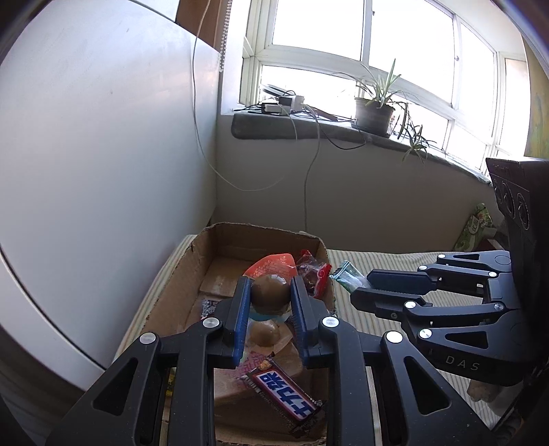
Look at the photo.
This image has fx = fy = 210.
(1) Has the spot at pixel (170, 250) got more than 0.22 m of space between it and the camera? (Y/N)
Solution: Y.
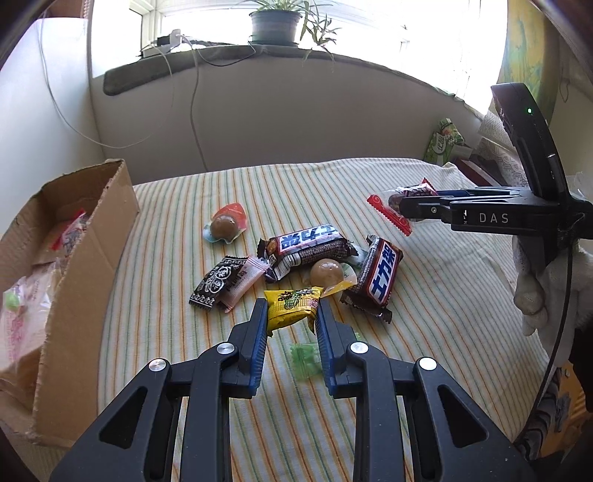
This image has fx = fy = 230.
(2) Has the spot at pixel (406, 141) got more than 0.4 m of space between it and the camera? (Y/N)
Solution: Y.
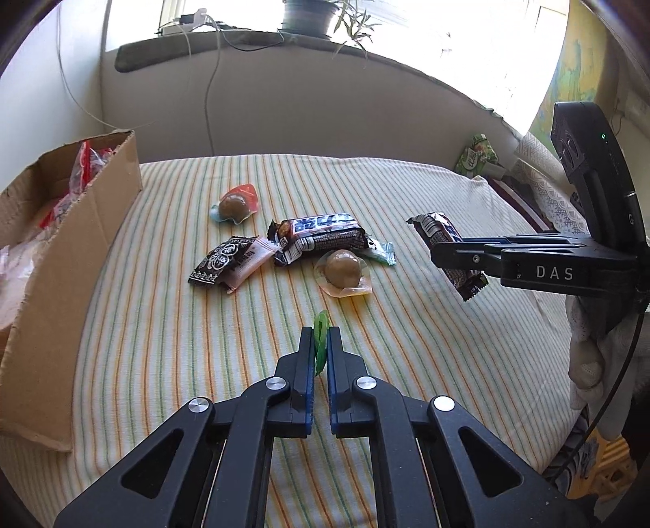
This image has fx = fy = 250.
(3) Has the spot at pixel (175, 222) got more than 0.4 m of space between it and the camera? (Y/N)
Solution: N.
